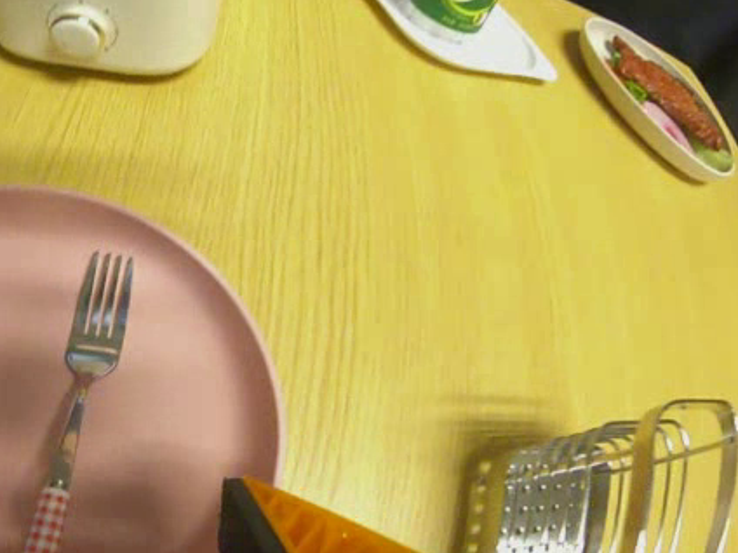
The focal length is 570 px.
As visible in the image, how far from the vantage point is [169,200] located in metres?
0.246

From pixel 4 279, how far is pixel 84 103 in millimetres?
127

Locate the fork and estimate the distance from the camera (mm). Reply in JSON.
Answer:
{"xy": [67, 439], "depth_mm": 173}

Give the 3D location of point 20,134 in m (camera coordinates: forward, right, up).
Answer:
(0.234, -0.165, 0.084)

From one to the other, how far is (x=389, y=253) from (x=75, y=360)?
15.4 centimetres

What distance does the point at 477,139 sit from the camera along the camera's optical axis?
13.83 inches

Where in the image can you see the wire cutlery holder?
(615, 498)

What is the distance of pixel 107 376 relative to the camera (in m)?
0.194

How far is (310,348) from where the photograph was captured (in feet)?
0.778

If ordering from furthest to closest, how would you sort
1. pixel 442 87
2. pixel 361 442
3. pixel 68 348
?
pixel 442 87
pixel 361 442
pixel 68 348

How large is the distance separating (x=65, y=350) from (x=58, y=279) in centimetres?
3.5

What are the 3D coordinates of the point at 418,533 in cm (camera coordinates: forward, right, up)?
(22.0, 3.2, -11.8)

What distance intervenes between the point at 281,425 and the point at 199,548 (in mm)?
58

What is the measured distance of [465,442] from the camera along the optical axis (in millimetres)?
246

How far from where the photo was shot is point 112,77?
10.78 inches

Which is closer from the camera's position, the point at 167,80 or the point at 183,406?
the point at 183,406

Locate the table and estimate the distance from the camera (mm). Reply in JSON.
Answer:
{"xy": [442, 237], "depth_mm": 295}

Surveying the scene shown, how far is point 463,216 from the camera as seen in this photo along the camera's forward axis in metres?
0.309

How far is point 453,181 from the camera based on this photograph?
320mm

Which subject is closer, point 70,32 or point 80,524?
point 80,524
